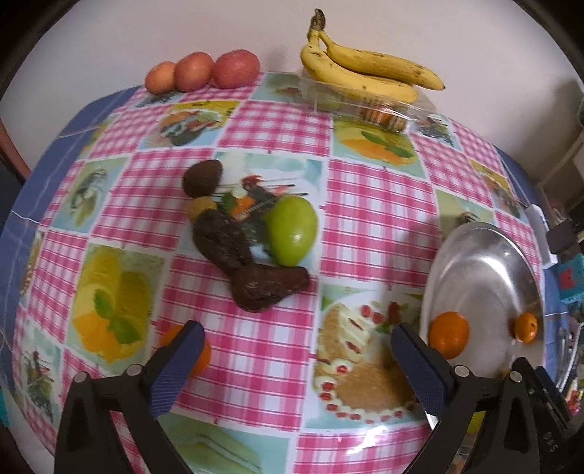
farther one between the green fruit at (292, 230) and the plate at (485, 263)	the plate
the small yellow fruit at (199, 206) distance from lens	168 mm
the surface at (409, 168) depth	222 mm
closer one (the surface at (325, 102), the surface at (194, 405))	the surface at (194, 405)
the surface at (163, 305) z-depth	155 mm
